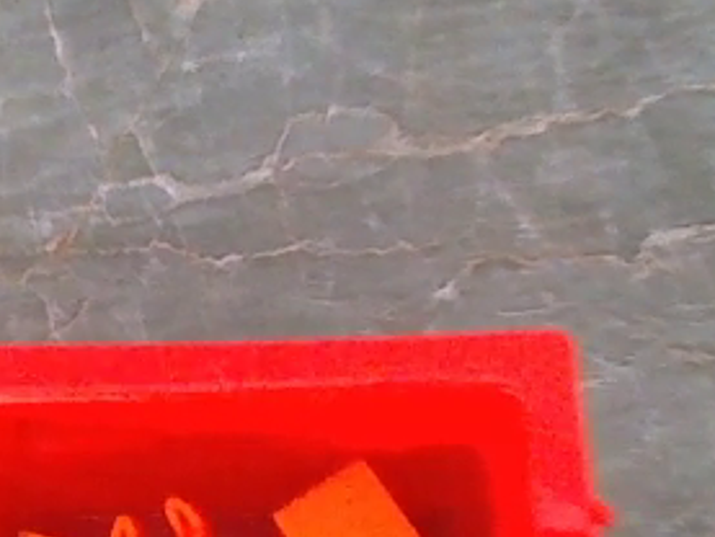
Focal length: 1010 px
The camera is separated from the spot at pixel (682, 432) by 23.2 cm.
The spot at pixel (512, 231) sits 25.3 cm from the camera.
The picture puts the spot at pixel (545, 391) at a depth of 15.2 cm.
